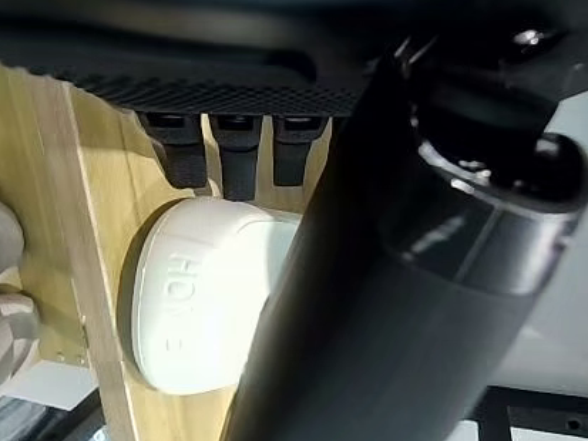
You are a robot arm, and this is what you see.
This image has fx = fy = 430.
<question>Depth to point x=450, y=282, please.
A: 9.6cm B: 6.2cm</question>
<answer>B</answer>
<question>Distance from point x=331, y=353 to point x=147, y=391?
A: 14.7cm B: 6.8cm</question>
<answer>A</answer>
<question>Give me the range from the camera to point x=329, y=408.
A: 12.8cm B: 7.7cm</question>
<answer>B</answer>
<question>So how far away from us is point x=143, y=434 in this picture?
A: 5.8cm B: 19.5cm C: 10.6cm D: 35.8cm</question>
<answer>B</answer>
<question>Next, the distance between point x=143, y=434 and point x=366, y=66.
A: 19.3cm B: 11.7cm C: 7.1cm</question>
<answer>A</answer>
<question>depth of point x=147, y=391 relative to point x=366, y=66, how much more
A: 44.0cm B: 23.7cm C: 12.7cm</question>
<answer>C</answer>
